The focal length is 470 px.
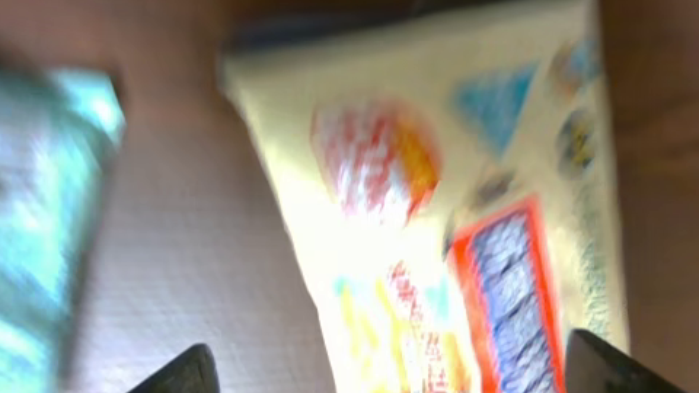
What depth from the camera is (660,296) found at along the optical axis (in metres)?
0.221

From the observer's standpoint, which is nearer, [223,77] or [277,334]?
[223,77]

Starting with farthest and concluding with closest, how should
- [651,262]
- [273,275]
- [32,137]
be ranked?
[651,262]
[273,275]
[32,137]

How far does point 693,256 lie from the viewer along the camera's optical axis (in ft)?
0.729

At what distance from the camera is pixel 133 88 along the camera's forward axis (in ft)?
0.481

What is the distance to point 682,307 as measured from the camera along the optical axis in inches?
8.90

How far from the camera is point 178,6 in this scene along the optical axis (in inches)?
5.75

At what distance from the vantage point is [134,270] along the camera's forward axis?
0.512 feet

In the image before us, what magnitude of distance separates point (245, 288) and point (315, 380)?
0.047 metres

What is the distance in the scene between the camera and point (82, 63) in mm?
142

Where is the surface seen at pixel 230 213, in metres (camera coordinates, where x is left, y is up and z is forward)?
(0.039, -0.006, 0.161)

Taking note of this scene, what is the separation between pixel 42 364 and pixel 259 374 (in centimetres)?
6.8

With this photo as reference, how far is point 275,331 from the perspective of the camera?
0.172 m

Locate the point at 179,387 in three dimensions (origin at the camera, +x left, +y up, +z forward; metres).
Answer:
(0.027, -0.031, 0.076)

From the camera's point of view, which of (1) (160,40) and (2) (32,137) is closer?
(2) (32,137)

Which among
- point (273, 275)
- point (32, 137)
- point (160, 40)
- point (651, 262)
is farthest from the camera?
point (651, 262)

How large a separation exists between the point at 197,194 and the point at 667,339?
0.235 metres

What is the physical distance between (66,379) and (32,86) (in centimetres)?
9.2

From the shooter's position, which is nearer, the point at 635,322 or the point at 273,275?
the point at 273,275

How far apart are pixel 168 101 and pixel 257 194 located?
0.040 meters

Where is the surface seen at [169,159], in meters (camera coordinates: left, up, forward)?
(0.056, 0.012, 0.153)

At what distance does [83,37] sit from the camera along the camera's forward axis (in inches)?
5.56
